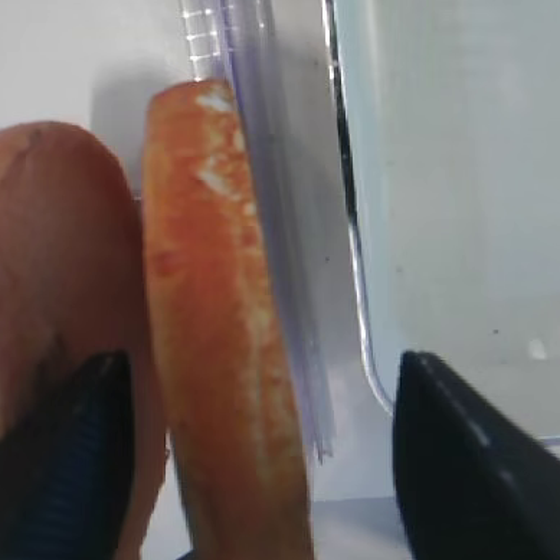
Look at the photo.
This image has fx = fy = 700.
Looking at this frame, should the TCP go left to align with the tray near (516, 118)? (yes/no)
no
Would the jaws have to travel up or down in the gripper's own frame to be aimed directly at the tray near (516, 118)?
up
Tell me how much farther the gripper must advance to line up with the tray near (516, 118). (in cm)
7.0 centimeters
